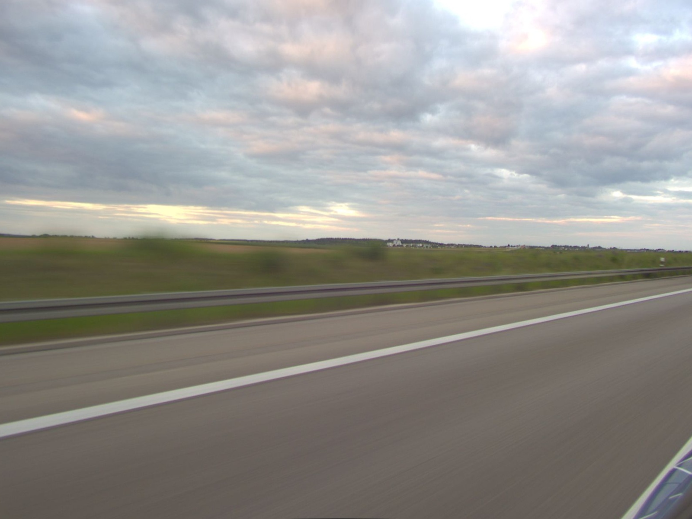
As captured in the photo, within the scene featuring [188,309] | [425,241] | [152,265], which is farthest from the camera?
[425,241]

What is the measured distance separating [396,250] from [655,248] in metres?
35.6

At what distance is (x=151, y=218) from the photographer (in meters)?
11.1

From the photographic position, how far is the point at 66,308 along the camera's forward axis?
6.80m

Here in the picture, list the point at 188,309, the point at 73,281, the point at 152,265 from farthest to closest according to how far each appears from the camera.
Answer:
the point at 152,265
the point at 73,281
the point at 188,309

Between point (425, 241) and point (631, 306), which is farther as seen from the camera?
point (425, 241)

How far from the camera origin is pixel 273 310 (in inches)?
392

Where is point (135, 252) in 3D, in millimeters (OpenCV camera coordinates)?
(-5441, -173, 11035)

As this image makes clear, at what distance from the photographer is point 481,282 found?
14.5 m

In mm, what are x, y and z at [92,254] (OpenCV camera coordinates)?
(-6009, -108, 10148)

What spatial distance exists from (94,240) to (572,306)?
42.0ft

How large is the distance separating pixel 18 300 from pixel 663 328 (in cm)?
1231

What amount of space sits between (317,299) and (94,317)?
4.93 metres

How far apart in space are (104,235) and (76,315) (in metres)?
5.33

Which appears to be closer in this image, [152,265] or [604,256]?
[152,265]

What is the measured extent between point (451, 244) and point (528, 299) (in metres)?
6.27

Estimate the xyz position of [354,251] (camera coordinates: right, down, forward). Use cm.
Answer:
(32, -27, 1589)

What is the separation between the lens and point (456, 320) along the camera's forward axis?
31.8ft

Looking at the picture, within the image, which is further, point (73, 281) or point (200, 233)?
point (200, 233)

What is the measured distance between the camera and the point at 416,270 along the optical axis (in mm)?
16756

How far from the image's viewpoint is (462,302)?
43.5 ft

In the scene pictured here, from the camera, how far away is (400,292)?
12.8 meters

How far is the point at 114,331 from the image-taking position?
24.6ft
